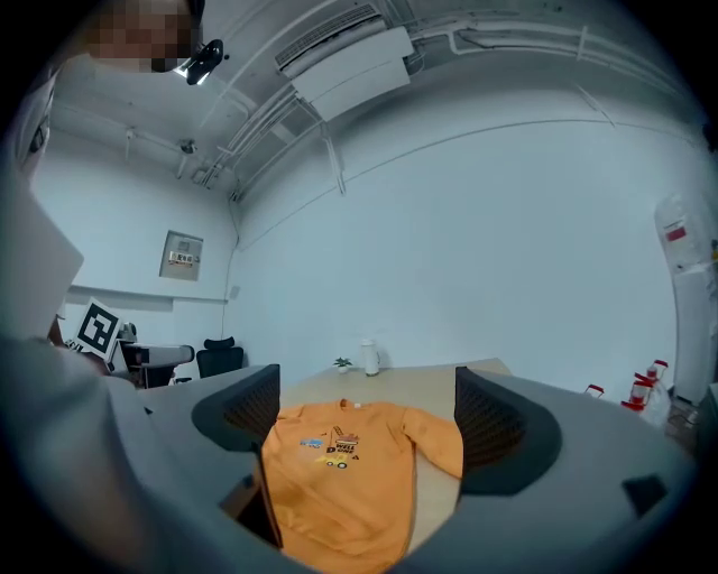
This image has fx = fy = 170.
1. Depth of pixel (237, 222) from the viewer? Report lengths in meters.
2.04 m
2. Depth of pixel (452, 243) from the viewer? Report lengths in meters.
0.83 m
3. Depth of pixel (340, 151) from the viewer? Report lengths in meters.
1.32 m
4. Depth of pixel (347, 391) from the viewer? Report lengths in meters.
0.65 m
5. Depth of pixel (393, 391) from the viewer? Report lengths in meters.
0.59 m
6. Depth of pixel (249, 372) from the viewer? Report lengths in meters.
0.07 m
